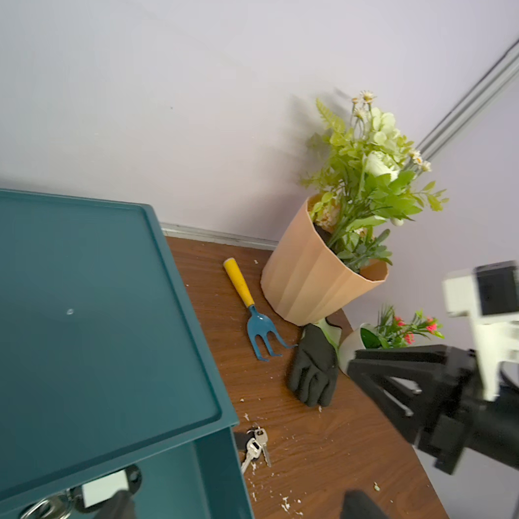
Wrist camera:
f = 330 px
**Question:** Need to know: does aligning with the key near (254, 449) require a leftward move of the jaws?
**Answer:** No

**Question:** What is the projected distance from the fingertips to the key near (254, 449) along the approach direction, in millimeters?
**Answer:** 285mm

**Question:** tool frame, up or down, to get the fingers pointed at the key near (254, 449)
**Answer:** Down

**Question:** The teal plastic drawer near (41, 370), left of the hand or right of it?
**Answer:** Left

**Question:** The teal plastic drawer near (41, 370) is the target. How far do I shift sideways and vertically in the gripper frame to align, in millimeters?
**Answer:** Left 115mm, then down 30mm

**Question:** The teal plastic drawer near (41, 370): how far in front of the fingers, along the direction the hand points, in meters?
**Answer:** 0.096m

